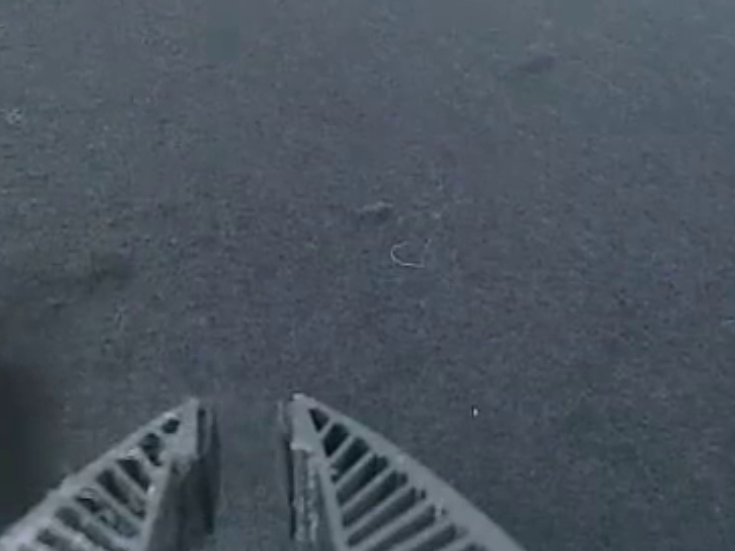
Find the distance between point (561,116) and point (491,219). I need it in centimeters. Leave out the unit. 5.9
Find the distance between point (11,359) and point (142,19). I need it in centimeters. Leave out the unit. 16.4
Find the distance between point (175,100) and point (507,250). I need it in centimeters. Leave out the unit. 12.9
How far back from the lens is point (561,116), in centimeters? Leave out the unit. 32.3
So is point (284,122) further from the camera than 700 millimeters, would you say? nope
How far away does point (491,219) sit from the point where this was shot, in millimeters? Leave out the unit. 288
